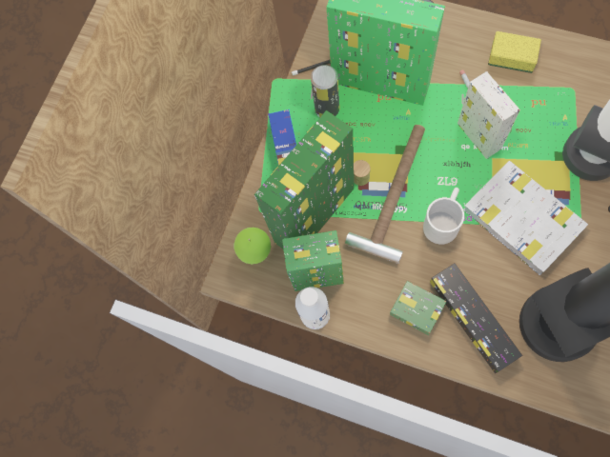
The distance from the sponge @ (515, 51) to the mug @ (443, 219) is 1.3 feet.
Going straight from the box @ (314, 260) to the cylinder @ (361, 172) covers 0.8 feet.
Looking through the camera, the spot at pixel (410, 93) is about 4.5 feet away.
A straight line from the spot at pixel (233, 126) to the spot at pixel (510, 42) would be 2.3 feet long.
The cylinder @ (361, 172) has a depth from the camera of 4.3 feet.
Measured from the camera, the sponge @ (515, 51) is 4.5 feet away.
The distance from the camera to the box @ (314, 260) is 3.7 feet.
